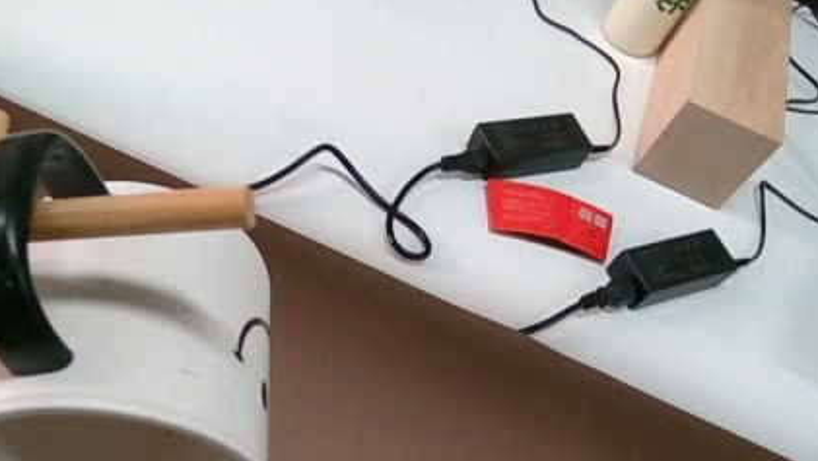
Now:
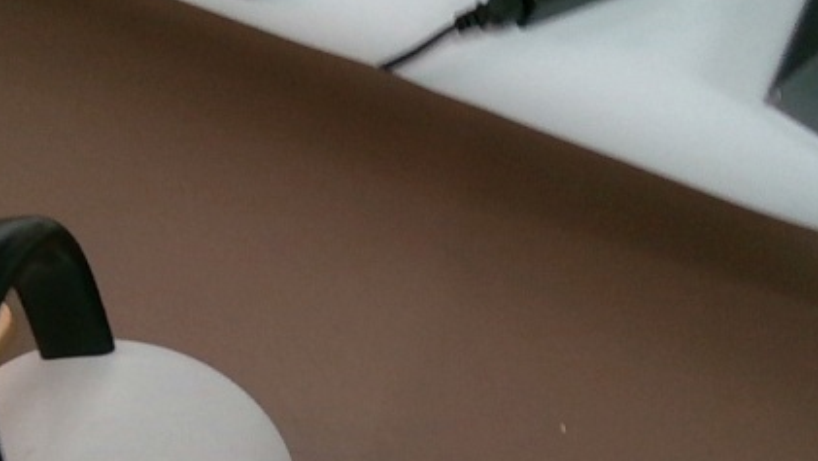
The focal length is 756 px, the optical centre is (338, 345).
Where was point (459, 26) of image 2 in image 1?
[584, 304]
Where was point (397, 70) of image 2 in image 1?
[534, 336]
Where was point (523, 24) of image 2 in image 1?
[633, 307]
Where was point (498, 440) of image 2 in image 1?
out of view
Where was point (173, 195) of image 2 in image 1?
[354, 423]
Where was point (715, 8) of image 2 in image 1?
[788, 307]
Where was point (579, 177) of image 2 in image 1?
[689, 440]
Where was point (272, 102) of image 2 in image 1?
[436, 352]
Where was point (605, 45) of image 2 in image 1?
[700, 329]
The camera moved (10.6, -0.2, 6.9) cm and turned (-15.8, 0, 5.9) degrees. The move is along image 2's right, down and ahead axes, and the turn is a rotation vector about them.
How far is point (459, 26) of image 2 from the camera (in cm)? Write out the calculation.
In image 1: (584, 304)
Lens distortion: small
Corrected for the turn = (584, 304) rotated by (15.8, 0, -5.9) degrees = (582, 59)
Parallax in x = 582 − 459 = 123 px
Pixels from centre = 582 − 338 = 244 px
Depth = (focal length × move right − pixels from centre × move ahead) / parallax = (756 × 10.6 − 244 × 6.9) / 123 = (8013.6 − 1683.6) / 123 = 6330 / 123 = 51.5 cm
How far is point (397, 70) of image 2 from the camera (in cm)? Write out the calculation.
In image 1: (534, 336)
Lens distortion: small
Corrected for the turn = (534, 336) rotated by (15.8, 0, -5.9) degrees = (530, 100)
Parallax in x = 530 − 397 = 133 px
Pixels from centre = 530 − 338 = 192 px
Depth = (focal length × move right − pixels from centre × move ahead) / parallax = (756 × 10.6 − 192 × 6.9) / 133 = (8013.6 − 1324.8) / 133 = 6688.8 / 133 = 50.3 cm
